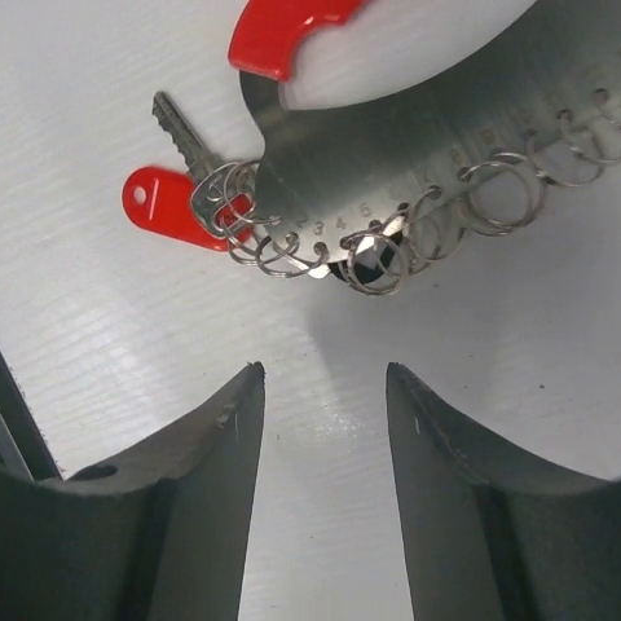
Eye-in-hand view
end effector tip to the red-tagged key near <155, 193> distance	8 cm.
